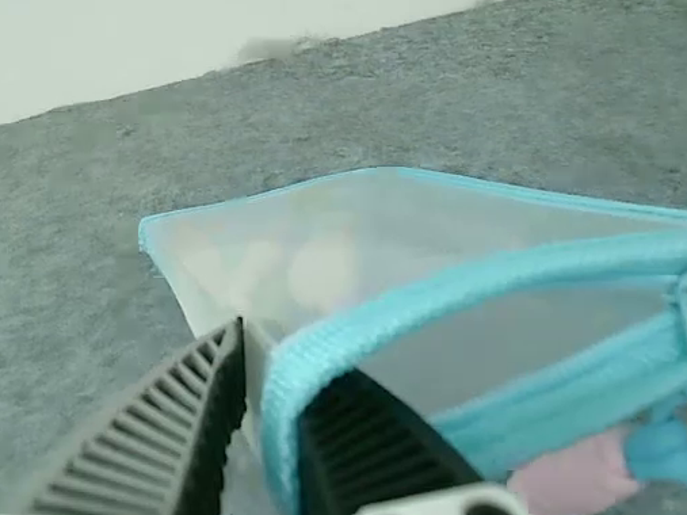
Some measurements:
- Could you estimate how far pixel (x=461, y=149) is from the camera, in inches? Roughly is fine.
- around 13 inches
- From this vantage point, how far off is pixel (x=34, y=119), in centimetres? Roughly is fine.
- around 42 centimetres
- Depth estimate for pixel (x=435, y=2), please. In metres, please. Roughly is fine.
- around 0.45 metres
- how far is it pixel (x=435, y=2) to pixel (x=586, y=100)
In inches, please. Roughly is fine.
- around 6 inches
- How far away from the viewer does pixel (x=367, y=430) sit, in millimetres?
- around 96 millimetres
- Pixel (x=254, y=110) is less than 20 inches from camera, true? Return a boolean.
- true
